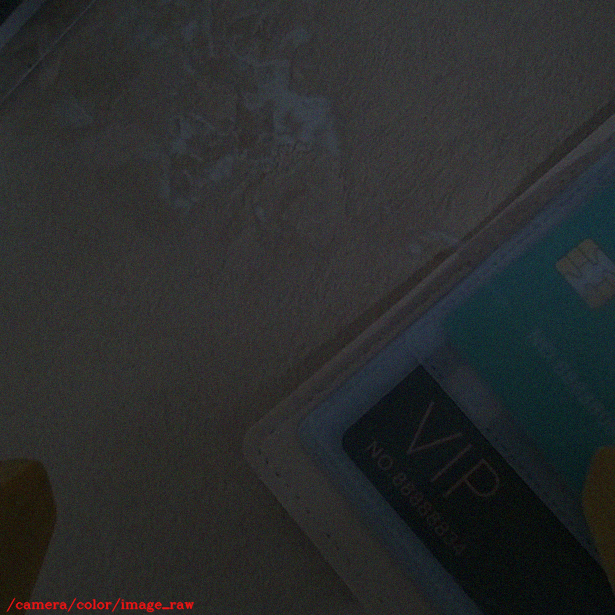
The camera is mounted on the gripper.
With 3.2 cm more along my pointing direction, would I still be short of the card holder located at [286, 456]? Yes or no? No.
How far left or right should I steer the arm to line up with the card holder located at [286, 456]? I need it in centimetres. Left by 0.5 cm.
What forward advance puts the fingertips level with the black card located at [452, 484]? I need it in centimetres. 0.7 cm.
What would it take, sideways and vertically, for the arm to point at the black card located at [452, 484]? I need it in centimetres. Right by 2.7 cm / down by 0.9 cm.
